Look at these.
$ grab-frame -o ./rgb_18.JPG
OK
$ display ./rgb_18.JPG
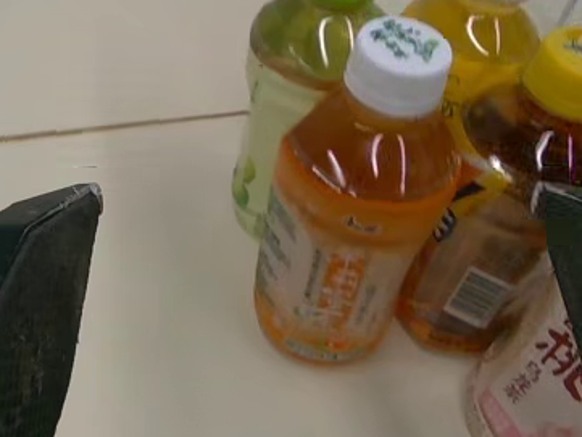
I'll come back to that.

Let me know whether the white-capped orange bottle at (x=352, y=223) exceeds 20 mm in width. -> yes
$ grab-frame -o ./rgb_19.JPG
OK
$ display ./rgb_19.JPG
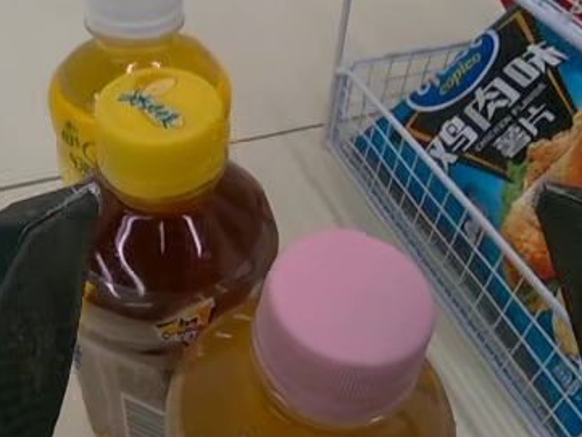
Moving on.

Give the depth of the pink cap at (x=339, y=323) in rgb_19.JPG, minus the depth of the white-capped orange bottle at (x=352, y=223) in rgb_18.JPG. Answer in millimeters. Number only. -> -106
